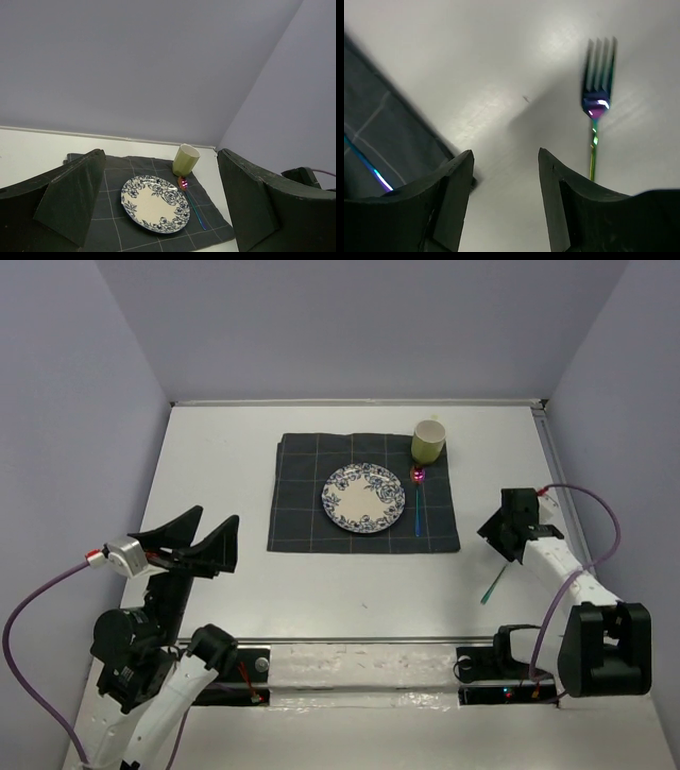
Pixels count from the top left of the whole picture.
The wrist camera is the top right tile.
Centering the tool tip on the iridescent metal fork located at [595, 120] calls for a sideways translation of 0.073m right.
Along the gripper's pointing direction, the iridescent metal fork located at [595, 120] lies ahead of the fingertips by 0.033m.
